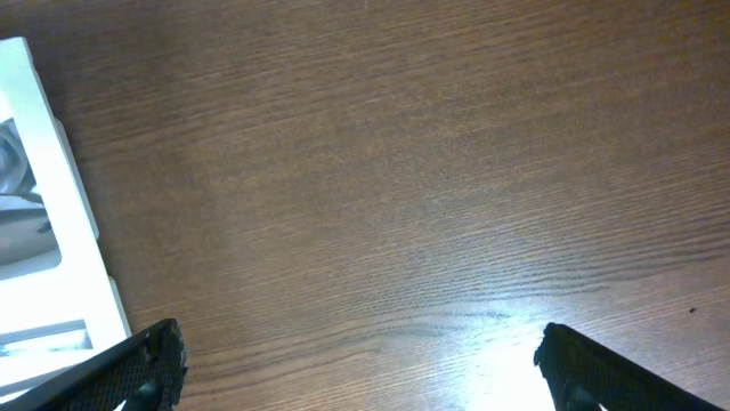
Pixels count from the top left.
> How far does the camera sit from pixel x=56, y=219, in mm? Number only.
209
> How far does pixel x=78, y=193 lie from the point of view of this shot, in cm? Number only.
21.1
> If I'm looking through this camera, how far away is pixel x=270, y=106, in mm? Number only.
248
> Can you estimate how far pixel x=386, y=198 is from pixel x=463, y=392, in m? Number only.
0.152
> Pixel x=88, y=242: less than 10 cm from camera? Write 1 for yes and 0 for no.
0
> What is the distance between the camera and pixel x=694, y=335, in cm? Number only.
26.8
